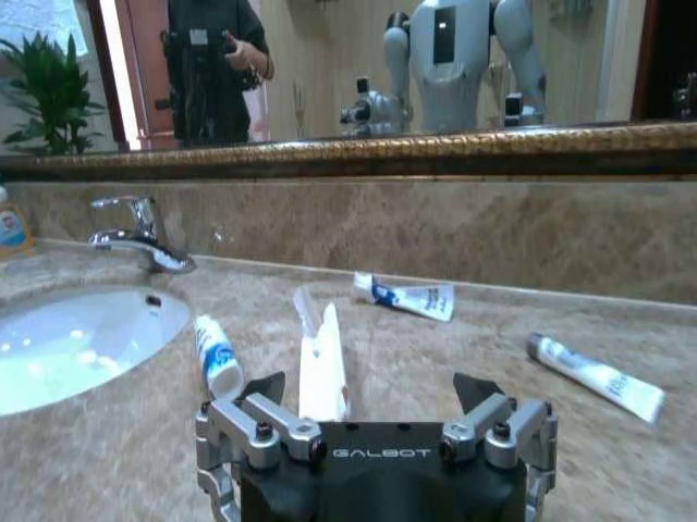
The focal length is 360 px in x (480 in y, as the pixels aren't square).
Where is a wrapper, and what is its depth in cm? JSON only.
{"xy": [321, 364], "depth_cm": 36.7}
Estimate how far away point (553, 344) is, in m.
0.377
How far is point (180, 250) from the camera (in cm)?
75.3
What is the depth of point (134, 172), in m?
0.767
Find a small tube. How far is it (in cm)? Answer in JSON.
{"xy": [218, 357], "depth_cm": 37.3}
